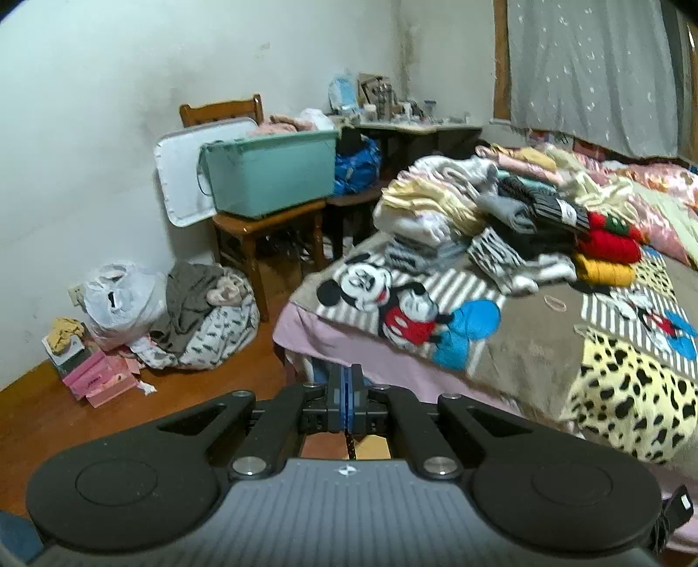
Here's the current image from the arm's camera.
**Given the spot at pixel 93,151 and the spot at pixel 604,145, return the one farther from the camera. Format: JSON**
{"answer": "spot at pixel 604,145"}

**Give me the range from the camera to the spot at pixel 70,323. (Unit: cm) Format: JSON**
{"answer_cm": 91.2}

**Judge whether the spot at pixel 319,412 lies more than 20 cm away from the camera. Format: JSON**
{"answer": false}

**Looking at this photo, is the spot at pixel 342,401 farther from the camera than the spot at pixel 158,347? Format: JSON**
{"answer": false}

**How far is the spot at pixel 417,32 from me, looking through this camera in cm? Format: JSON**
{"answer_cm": 183.9}

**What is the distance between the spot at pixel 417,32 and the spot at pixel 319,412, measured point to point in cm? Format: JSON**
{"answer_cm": 275.1}

